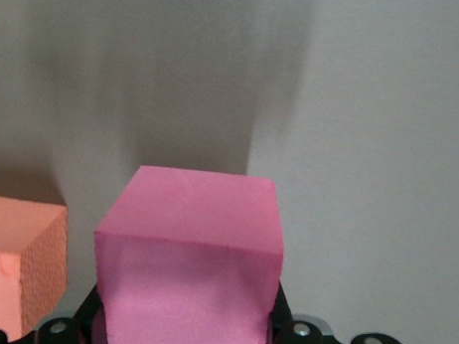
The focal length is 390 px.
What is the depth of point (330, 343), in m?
0.12
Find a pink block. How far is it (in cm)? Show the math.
Pixel: (188, 242)
Endpoints: (97, 270), (277, 288)
Span in the image = √((277 − 97)² + (288 − 270)²) = 181 px
Real span ≈ 5.6 cm
Distance = focal length × real span ÷ span in the image = 390 × 5.6 ÷ 181 = 12.1 cm
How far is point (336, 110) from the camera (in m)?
0.21
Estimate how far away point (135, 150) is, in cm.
22.0
